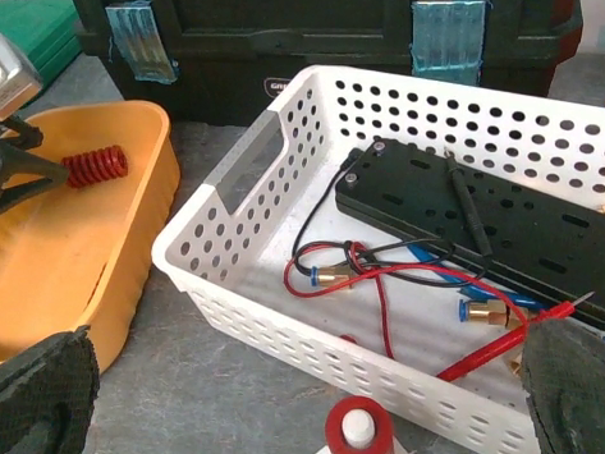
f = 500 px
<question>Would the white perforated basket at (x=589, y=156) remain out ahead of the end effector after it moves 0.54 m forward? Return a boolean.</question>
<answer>false</answer>
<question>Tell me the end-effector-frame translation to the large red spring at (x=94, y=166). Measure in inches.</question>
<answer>left by 7.1; down by 4.4; forward by 12.6</answer>
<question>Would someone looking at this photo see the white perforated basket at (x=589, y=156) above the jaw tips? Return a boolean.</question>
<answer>true</answer>
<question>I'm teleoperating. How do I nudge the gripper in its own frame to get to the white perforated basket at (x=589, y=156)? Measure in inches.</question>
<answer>right by 7.5; down by 2.3; forward by 9.0</answer>
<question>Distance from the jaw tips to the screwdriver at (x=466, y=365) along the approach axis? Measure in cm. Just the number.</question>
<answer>13.3</answer>
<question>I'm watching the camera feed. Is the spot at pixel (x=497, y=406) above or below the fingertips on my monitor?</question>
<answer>below</answer>
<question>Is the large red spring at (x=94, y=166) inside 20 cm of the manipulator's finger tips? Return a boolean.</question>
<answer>false</answer>
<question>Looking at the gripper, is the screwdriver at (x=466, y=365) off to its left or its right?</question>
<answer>right</answer>
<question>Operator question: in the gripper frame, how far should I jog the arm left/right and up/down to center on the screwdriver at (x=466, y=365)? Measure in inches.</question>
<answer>right by 3.8; down by 5.7</answer>
